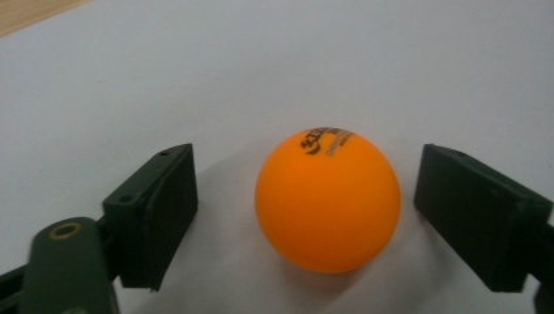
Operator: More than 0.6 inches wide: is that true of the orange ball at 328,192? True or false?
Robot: true
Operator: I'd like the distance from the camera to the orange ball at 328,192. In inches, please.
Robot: 2.7
